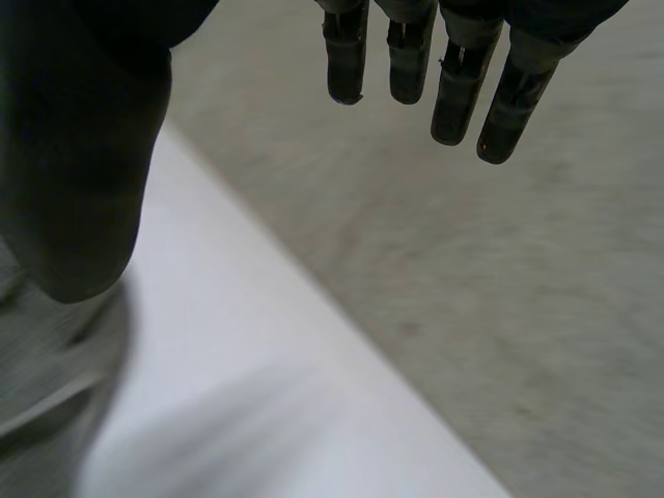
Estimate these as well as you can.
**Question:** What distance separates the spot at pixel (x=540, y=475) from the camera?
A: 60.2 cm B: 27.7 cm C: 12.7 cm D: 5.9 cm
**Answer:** A

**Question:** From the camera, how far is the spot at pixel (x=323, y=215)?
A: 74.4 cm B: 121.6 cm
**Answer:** A

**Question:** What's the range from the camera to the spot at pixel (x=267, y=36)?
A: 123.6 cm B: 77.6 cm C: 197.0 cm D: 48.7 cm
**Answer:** B

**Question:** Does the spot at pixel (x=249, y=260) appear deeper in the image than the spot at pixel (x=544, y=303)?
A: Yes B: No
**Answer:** A

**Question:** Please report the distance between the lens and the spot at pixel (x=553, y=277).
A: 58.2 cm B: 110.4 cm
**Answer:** A

